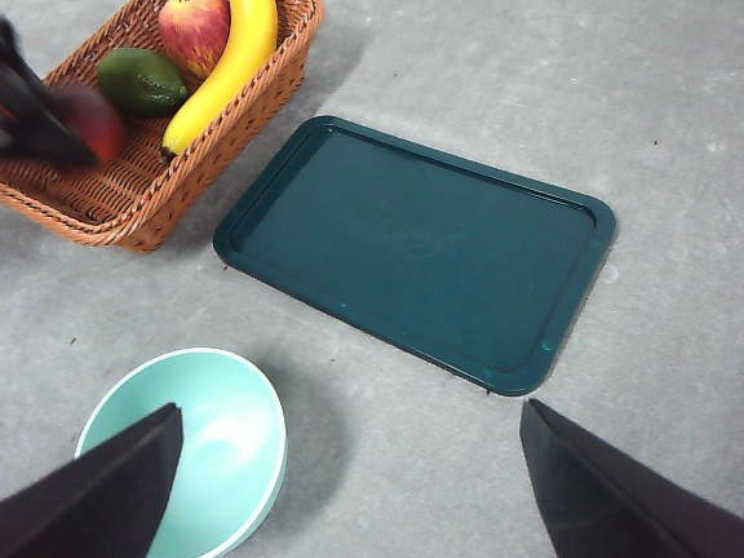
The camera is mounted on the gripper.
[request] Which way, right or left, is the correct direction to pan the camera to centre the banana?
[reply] left
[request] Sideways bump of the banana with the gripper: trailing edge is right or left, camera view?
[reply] right
